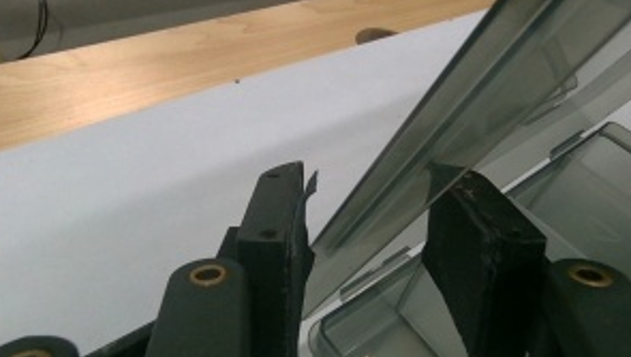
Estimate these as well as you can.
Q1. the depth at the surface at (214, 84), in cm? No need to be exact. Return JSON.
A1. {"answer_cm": 31}

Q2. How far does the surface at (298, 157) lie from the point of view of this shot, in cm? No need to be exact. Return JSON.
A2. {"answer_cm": 24}

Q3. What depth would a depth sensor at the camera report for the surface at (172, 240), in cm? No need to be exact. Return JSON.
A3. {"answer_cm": 19}

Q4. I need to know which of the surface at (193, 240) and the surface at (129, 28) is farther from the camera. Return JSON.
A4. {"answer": "surface at (129, 28)"}

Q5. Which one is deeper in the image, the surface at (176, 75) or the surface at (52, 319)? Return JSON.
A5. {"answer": "surface at (176, 75)"}

